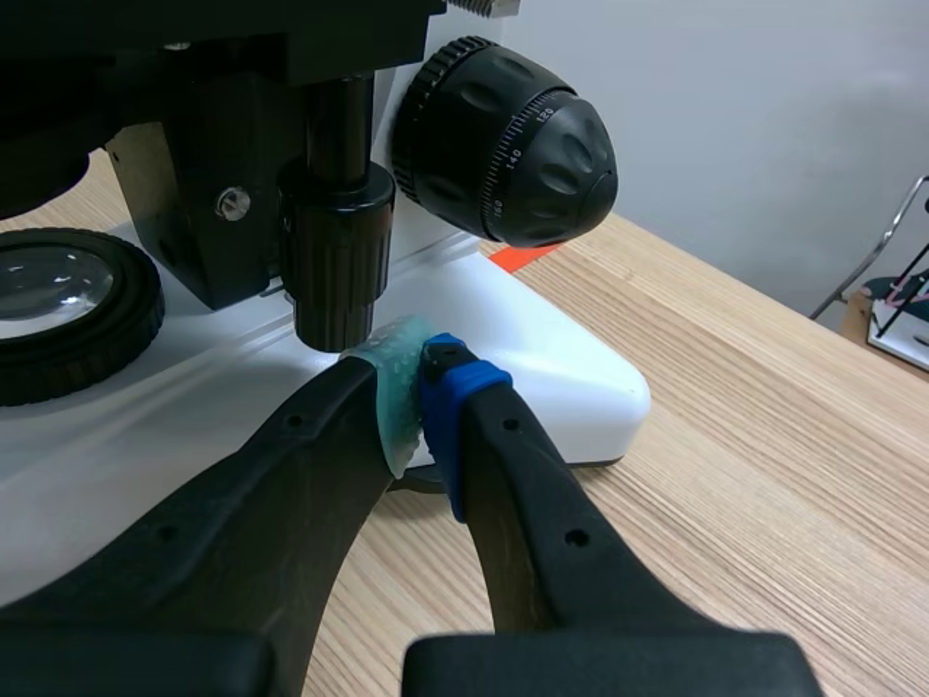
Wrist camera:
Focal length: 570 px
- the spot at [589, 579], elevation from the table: 0.136 metres.
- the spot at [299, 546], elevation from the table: 0.112 metres.
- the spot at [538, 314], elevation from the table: 0.051 metres.
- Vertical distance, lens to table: 0.194 metres.
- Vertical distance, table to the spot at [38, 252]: 0.087 metres.
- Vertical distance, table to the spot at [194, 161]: 0.123 metres.
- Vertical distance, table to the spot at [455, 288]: 0.060 metres.
